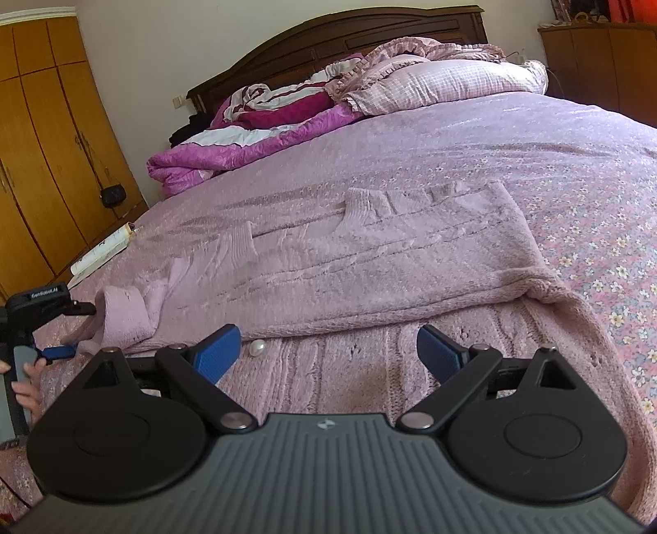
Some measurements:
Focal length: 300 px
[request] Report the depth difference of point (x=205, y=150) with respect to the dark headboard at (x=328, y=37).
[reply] roughly -417 mm
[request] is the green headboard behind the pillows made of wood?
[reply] The headboard looks like wood, but it's dark brown, not green.
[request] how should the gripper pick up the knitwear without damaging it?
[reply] pinch a thick fold gently, don't snag the knit
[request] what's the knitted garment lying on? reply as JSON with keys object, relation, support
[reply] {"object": "knitted garment", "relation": "on", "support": "bed"}
